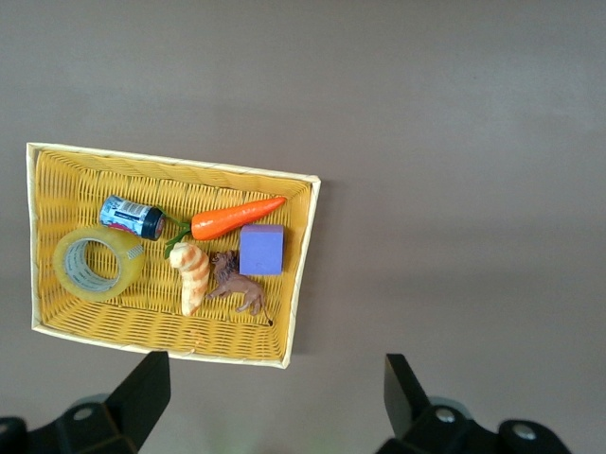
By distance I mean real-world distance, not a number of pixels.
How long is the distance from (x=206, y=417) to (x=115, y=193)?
413 mm

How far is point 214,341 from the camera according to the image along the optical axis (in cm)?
56.9

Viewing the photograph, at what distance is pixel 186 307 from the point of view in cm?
54.4

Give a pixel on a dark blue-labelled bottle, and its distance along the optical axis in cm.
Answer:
(132,218), 51.7 cm

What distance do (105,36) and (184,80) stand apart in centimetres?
12.3

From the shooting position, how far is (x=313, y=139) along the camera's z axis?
54.7 centimetres

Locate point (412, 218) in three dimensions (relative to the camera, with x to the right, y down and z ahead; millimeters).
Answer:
(168, -15, 574)

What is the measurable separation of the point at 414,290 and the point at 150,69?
0.526 metres

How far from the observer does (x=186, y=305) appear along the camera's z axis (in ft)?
1.785

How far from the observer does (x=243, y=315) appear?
1.958 feet

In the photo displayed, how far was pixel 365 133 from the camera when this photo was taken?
1.793ft

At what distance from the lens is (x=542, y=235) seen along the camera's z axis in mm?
583

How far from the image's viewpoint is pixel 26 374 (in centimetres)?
61.8

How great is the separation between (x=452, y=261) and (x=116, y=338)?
21.14 inches

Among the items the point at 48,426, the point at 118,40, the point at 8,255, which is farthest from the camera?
the point at 8,255

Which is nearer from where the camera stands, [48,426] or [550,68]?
[48,426]

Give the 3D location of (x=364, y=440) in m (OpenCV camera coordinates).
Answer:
(0.106, 0.382, 0.655)

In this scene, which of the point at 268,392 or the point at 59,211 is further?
the point at 268,392
